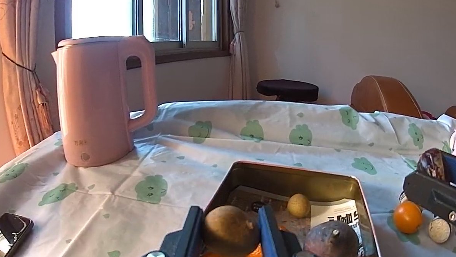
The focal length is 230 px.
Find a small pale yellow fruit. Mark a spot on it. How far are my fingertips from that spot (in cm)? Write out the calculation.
Where the fingertips would meet: at (229, 215), depth ≈ 13.1 cm
Small pale yellow fruit: at (298, 204), depth ≈ 23.6 cm
Ahead = object depth − fingertip depth = 23.6 − 13.1 = 10.5 cm
Right of the fingertips ≈ 7.3 cm
Down from the fingertips ≈ 1.9 cm
Straight-line distance = √(ahead² + right² + down²) = √(10.5² + 7.3² + 1.9²) = 12.9 cm
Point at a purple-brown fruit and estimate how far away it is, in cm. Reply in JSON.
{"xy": [331, 242], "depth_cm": 15.6}
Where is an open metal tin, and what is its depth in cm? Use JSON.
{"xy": [360, 200], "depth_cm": 21.1}
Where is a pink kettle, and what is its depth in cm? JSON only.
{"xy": [103, 102], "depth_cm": 33.0}
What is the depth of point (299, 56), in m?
2.286
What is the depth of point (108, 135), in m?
0.351
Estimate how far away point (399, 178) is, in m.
0.301
